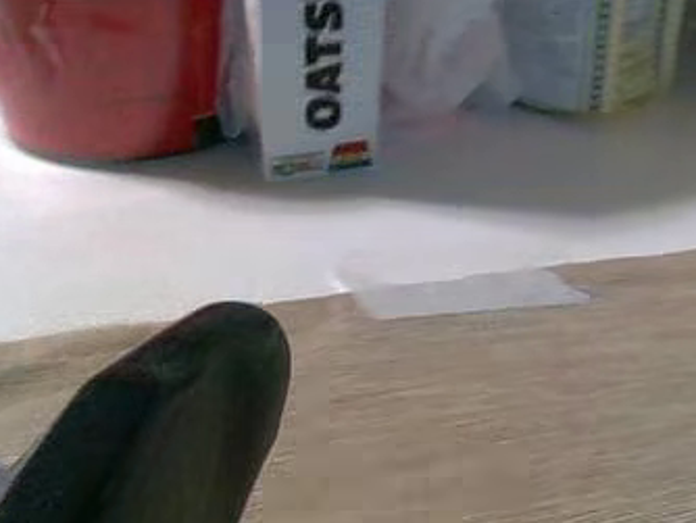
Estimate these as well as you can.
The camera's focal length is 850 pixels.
**Question:** Who's closer to the camera, the surface at column 382, row 319 or the surface at column 171, row 17? Format: JSON
**Answer:** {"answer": "surface at column 382, row 319"}

**Question:** Estimate the true distance between the surface at column 340, row 69 and the surface at column 597, row 253. I need it in centimeters. Round it. Format: JSON
**Answer:** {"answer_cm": 11}

**Question:** I'd like to know the distance between the surface at column 382, row 319 and the surface at column 430, row 405. I need it in centimeters. Round it. Format: JSON
**Answer:** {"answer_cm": 4}

**Question:** From where this photo was taken, how far away is the surface at column 430, row 405, in centimeters? Round it. Format: JSON
**Answer:** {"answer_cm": 22}

**Question:** quick q: the surface at column 597, row 253 farther from cam than the surface at column 574, row 28? Format: JSON
**Answer:** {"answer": false}

**Question:** I'd like the distance from the camera to the surface at column 340, row 69. I need it in centimeters. Round it. Format: JSON
**Answer:** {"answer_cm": 30}

**Question:** The surface at column 407, row 32 is how far from the camera, in centimeters? Round it. Format: JSON
**Answer:** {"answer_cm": 30}

